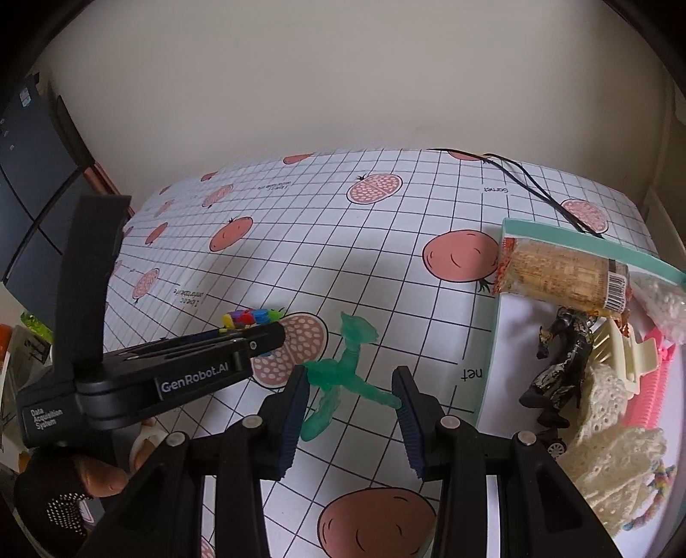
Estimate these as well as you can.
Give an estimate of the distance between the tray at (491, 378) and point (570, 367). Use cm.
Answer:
5.3 cm.
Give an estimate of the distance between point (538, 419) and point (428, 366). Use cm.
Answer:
8.4 cm.
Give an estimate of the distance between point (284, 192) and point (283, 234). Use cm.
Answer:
10.9 cm.
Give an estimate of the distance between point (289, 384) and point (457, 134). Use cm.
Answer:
44.0 cm.
